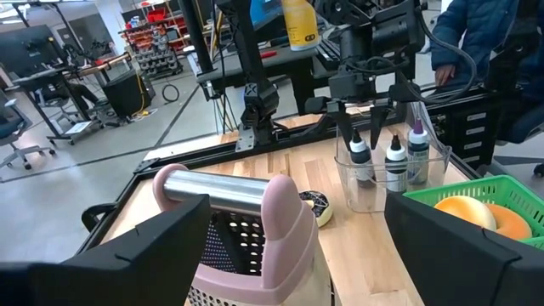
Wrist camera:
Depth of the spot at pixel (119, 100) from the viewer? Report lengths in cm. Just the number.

422.4

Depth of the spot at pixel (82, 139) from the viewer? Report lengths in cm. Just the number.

413.2

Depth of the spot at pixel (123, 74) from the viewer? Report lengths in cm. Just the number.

437.3

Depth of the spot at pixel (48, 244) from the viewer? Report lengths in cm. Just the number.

210.6

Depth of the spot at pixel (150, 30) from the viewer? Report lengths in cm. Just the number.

508.6

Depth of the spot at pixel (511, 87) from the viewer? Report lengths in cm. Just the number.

66.2

